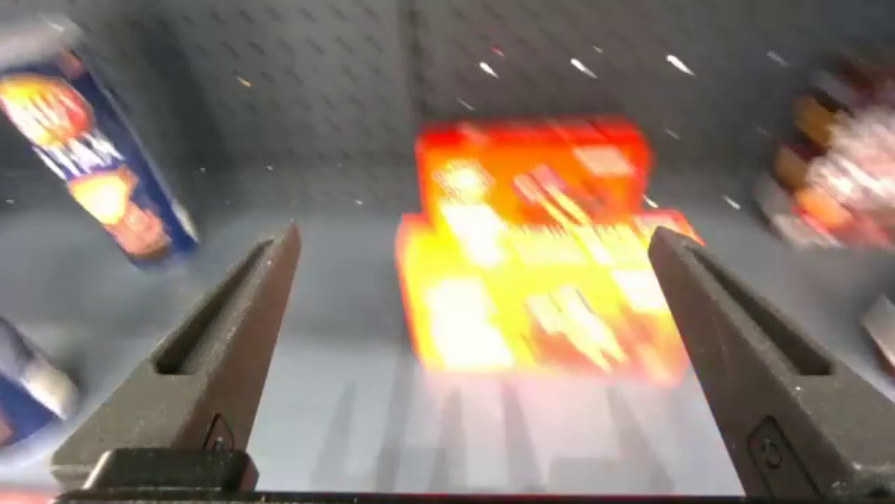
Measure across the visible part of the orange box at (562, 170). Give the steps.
True size ~ 16.5 cm
Opposite edges: (419, 177), (648, 166)
Apparent size = sqrt((648 - 419)**2 + (177 - 166)**2) = 229 px
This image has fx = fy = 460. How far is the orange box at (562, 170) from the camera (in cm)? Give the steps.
Depth = focal length * true size / apparent size = 460 * 16.5 / 229 = 33.1 cm
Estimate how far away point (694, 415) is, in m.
0.275
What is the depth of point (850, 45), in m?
0.287
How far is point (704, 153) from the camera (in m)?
0.348
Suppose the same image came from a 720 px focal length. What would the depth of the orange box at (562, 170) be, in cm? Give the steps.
Depth = focal length * true size / apparent size = 720 * 16.5 / 229 = 51.9 cm
